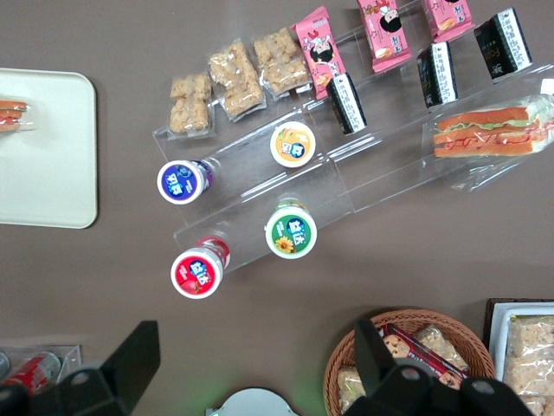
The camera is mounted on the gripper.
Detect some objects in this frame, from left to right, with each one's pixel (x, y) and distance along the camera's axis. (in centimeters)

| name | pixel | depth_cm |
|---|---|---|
| clear wrapped snack | [16, 114] | 56.6 |
| red soda can | [41, 368] | 58.8 |
| white tray | [48, 172] | 58.6 |
| clear plastic tray | [70, 358] | 62.3 |
| clear wrapped snack | [191, 112] | 51.5 |
| clear wrapped snack | [241, 94] | 51.4 |
| clear wrapped snack | [282, 65] | 50.7 |
| pink snack package | [319, 48] | 48.4 |
| black snack package | [346, 106] | 42.1 |
| pink snack package | [386, 37] | 48.1 |
| clear plastic tray | [387, 159] | 56.9 |
| clear wrapped snack | [431, 336] | 56.8 |
| black snack package | [435, 67] | 41.3 |
| brown wicker basket | [473, 352] | 57.2 |
| black snack package | [501, 41] | 40.9 |
| white tray | [502, 314] | 57.0 |
| wrapped sandwich | [524, 126] | 31.5 |

